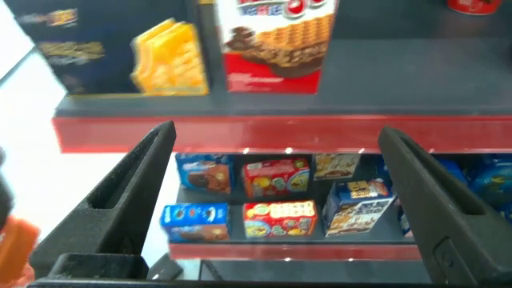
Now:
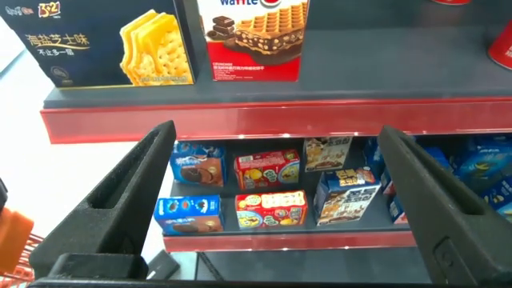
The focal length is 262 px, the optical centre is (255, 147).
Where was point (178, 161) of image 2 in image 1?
[185, 166]
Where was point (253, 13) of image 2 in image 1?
[274, 24]
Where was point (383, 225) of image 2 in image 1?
[393, 237]
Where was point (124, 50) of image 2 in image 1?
[139, 59]
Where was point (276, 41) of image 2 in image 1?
[296, 53]
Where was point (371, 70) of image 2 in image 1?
[393, 85]
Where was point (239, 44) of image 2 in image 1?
[257, 56]
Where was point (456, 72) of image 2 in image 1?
[483, 88]
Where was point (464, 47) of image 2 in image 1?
[490, 62]
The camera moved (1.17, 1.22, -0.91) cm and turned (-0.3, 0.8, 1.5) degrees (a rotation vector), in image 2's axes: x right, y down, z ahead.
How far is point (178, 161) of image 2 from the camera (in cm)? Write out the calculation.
In image 1: (185, 166)
Lens distortion: small
With the camera's turn undone = (185, 166) rotated by (0.3, -0.8, -1.5) degrees = (182, 167)
Shift in y = 167 - 161 = 6 px, too small to triangulate
Depth ≈ 57.2 cm
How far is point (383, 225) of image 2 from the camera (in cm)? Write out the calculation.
In image 1: (393, 237)
Lens distortion: small
With the camera's turn undone = (393, 237) rotated by (0.3, -0.8, -1.5) degrees = (390, 231)
Shift in x = 390 - 383 = 7 px, too small to triangulate
Depth ≈ 53.5 cm
